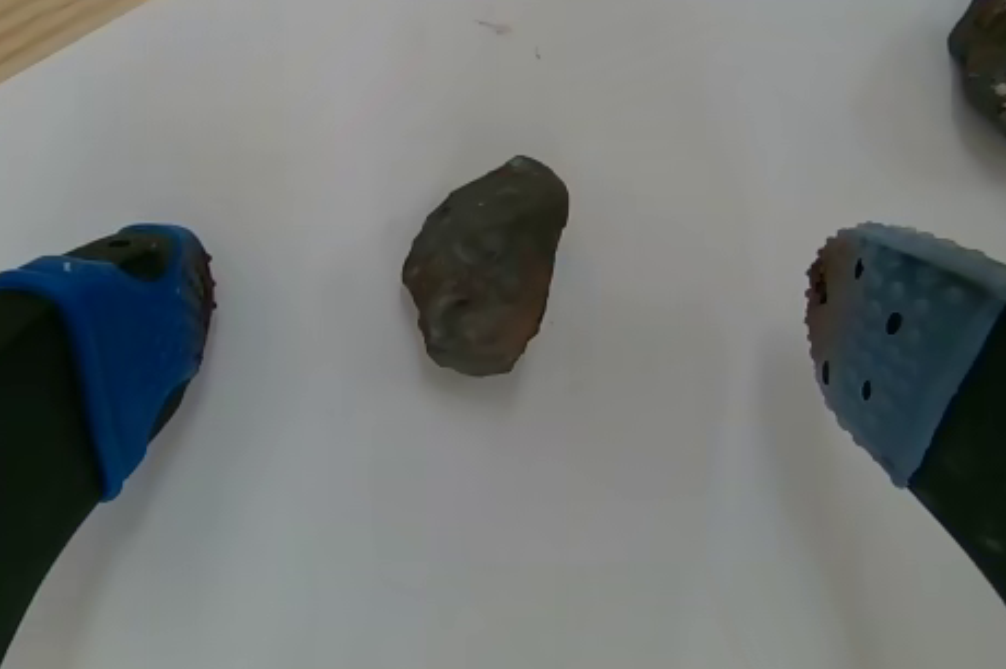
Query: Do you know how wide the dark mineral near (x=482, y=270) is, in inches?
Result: 0.7 in
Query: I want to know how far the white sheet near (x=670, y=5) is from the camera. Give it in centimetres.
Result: 13.8 cm
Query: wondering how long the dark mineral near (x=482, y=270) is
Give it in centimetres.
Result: 2.8 cm
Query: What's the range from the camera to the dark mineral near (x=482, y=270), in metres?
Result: 0.107 m
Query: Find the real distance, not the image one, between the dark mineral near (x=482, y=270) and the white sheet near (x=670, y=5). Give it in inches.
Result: 2.4 in
